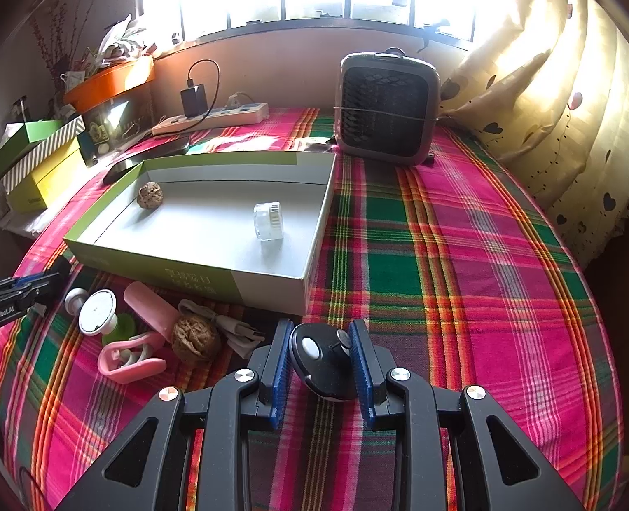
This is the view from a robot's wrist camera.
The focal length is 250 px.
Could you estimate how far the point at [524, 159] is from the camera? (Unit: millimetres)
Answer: approx. 378 mm
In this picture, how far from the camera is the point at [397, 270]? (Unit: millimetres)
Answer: approx. 170 mm
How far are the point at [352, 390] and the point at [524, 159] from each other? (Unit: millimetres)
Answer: approx. 583 mm
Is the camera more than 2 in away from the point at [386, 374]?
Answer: yep
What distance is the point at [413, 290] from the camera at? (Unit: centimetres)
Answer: approx. 15.7 cm
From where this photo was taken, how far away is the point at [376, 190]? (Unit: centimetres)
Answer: approx. 24.1 cm
